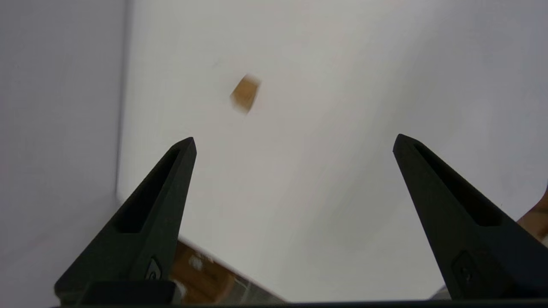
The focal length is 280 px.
Of the spot at (137,115) and the spot at (266,89), the one farther from the camera is the spot at (137,115).
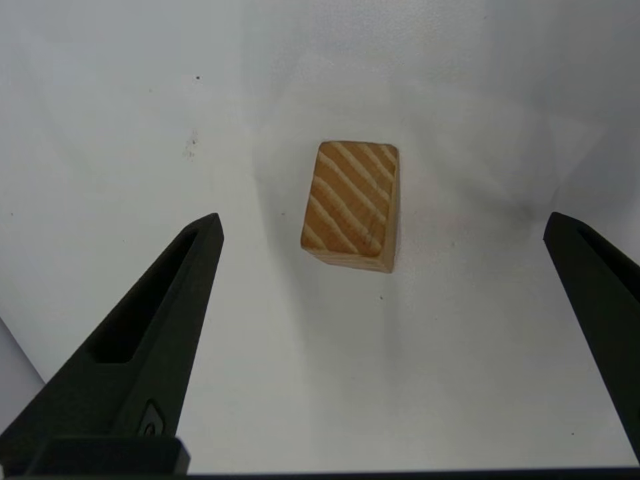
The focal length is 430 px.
Of the spot at (269,340) and the spot at (215,85), the one farther from the camera is the spot at (269,340).
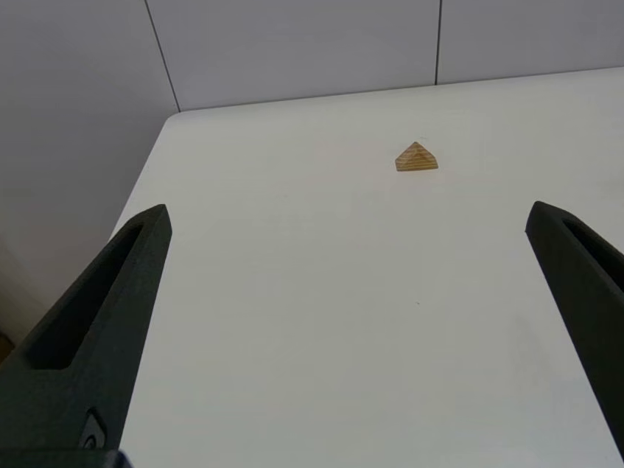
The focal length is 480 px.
Of the spot at (493,455) and the spot at (507,35), the one farther from the camera is the spot at (507,35).
